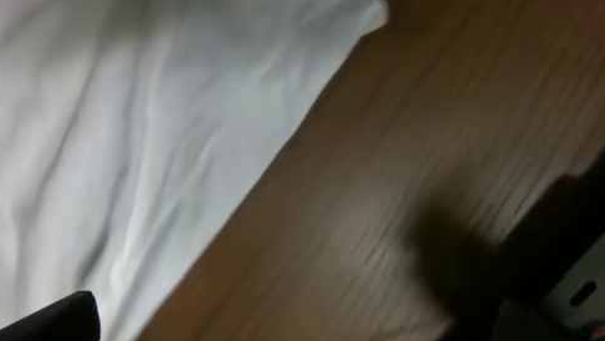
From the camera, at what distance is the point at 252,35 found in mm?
211

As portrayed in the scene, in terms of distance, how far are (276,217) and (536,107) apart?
0.152 m

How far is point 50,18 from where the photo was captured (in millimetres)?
216

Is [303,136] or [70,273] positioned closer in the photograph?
[303,136]

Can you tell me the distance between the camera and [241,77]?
21.6 centimetres

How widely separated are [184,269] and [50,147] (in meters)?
0.107

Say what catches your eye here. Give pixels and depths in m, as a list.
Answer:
- shirt (90, 120): 0.229 m

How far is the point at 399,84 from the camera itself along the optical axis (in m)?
0.213

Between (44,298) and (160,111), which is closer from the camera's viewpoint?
(160,111)

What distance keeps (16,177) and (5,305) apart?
9.7cm

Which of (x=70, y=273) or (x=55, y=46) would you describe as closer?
(x=55, y=46)

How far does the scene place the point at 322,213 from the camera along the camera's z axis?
0.772 feet

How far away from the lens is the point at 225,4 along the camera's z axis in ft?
0.685

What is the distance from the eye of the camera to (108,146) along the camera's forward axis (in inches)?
9.14

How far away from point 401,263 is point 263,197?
0.297 feet

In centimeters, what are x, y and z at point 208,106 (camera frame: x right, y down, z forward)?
(-5.2, -3.5, 22.0)

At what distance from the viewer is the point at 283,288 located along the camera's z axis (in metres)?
0.250

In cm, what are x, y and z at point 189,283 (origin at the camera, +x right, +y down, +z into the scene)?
(-7.2, 7.2, 25.5)
